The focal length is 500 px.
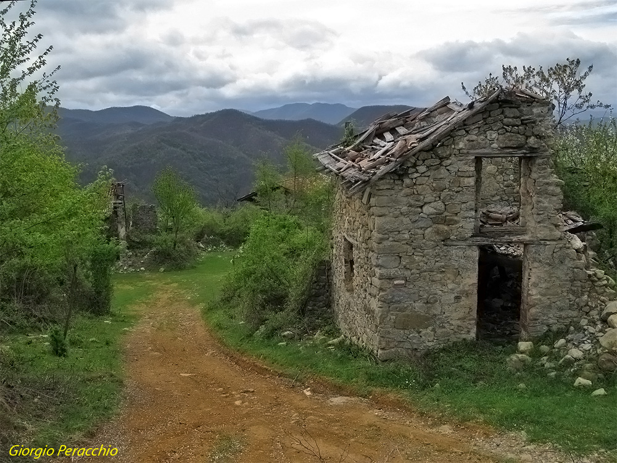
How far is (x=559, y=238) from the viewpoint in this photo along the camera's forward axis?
9320 mm

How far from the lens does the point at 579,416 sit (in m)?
7.10

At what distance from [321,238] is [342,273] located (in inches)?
104

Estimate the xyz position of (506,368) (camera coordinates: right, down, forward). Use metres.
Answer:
(3.42, 2.38, 8.63)

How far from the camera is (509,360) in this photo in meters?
8.78

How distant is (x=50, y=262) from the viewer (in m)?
12.0

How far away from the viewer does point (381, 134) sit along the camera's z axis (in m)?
11.5

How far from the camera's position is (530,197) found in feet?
30.7

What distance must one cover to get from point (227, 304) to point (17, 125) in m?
8.23

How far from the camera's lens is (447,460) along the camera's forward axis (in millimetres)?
6637

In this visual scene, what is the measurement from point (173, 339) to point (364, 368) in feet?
22.4

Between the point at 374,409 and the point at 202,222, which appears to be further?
the point at 202,222

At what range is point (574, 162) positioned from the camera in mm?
15102

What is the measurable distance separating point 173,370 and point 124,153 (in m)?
58.9

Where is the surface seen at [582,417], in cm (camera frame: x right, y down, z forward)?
(387, 263, 706)

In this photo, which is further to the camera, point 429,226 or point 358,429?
point 429,226

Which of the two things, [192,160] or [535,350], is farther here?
[192,160]

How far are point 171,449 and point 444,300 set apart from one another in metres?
5.34

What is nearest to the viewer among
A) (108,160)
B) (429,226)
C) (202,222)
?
(429,226)

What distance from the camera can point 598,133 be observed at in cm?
1450

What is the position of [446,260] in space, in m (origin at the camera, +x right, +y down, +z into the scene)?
(2.56, 0.55, 9.27)

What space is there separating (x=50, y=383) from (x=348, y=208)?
21.7 ft

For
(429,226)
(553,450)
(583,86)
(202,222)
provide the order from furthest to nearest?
(202,222) → (583,86) → (429,226) → (553,450)
